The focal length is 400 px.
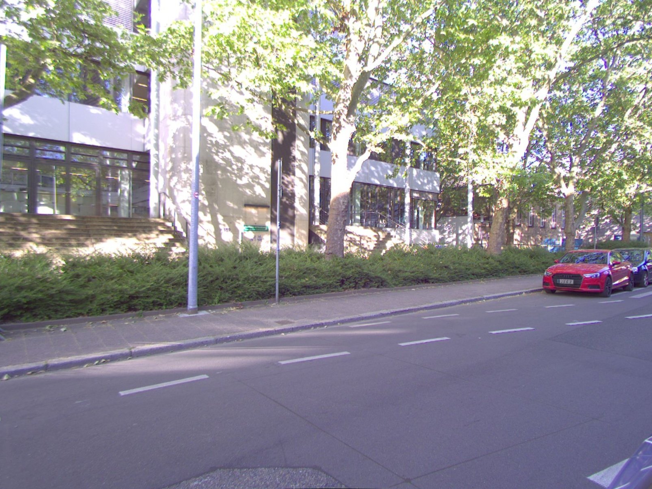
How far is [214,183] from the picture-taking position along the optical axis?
55.3ft

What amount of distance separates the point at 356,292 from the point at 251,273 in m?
3.03

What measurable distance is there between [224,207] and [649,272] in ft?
55.1

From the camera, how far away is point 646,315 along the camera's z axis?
847cm

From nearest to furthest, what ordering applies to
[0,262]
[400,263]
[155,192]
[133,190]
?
[0,262], [400,263], [155,192], [133,190]

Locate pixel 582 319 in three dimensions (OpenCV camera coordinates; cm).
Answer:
(515, 144, 803)

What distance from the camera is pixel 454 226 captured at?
43.7 m

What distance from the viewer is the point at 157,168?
16.4m

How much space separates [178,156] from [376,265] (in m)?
9.74

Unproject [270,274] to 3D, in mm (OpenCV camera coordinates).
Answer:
(-1333, 700, 9734)

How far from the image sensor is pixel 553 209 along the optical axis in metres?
45.5

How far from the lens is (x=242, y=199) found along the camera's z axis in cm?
1767

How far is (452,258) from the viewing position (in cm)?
1480

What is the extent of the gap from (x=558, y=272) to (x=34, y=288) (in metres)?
13.3

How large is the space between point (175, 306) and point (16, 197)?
13566mm

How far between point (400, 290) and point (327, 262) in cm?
236

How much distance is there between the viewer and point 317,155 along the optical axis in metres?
21.4

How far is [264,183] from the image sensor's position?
18.3 metres

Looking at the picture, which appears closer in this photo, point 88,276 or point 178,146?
point 88,276

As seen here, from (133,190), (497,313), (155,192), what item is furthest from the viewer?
(133,190)

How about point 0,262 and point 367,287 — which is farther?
point 367,287

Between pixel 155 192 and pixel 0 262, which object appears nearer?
pixel 0 262

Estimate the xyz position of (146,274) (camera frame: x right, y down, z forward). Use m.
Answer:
(-3.68, 0.58, 8.36)
